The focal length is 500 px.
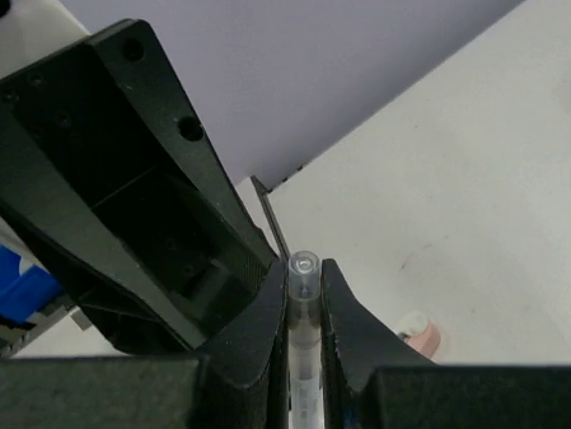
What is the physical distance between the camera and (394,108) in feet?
2.322

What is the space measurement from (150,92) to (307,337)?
3.87 inches

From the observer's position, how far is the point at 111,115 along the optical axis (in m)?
0.176

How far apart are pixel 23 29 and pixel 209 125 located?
0.563 m

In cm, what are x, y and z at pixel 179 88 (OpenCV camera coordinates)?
(-3.7, -4.4, 17.6)

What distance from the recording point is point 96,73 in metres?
0.171

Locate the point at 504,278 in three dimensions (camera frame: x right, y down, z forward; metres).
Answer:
(0.207, 0.060, 0.462)

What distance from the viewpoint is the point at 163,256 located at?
193 mm

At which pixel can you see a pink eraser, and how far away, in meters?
(424, 337), 0.451 meters

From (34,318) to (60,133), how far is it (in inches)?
40.49

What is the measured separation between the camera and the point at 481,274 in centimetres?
47.8

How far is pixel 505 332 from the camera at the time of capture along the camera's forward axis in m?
0.432

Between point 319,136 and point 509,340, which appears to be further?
point 319,136

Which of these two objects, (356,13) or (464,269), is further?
(356,13)

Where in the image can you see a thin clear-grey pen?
[304, 313]

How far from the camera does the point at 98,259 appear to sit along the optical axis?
0.154 metres

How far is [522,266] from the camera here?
1.501ft

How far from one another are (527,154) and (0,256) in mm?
1090

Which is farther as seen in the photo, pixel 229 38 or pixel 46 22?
pixel 229 38
